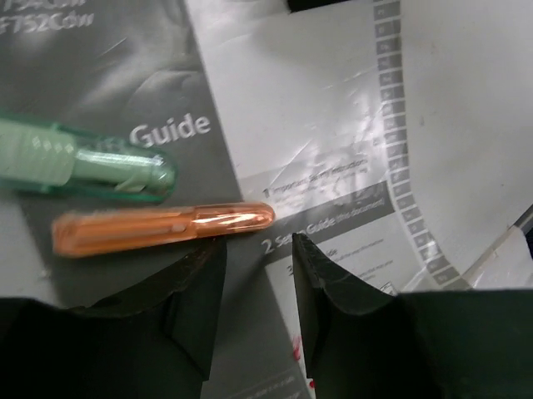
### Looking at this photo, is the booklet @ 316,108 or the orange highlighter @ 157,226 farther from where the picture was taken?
booklet

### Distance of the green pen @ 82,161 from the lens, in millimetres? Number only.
125

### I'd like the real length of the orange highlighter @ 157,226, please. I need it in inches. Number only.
3.4

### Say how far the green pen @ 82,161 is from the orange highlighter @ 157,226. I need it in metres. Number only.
0.041

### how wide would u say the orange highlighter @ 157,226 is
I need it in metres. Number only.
0.014

